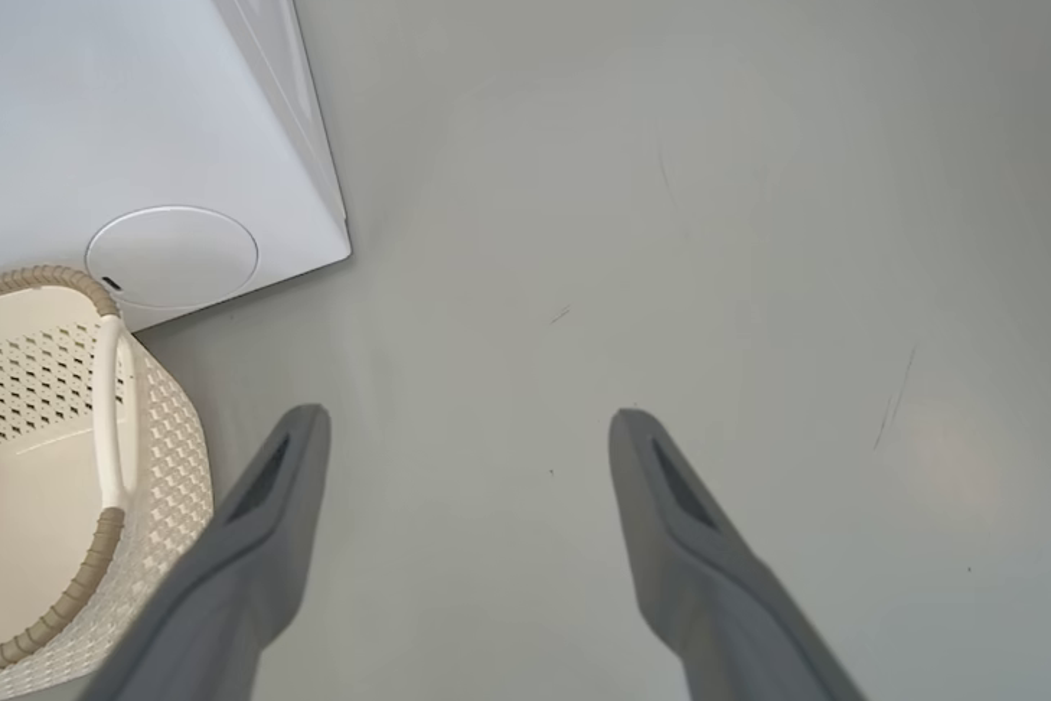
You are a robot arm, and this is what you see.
How far is the round cover at (x=170, y=258) from me, looking through this camera, in cm? Tell me briefly. -> Estimated at 45.6 cm.
The round cover at (x=170, y=258): how wide, in cm? Tell me briefly. -> Approximately 10.5 cm.
